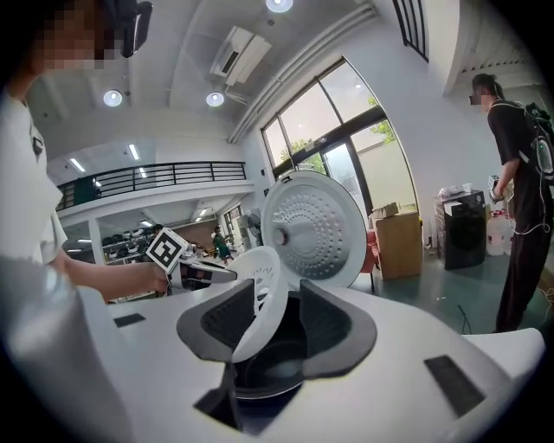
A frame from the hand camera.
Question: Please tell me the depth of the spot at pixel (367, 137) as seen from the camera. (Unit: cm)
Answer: 214.3

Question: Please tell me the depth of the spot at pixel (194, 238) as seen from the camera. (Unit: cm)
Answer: 552.6

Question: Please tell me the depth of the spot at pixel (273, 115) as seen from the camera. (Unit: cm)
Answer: 362.5

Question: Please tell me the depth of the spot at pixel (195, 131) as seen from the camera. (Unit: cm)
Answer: 364.6

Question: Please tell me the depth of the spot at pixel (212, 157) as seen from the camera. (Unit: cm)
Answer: 401.6

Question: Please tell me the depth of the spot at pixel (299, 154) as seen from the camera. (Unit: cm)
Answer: 334.3

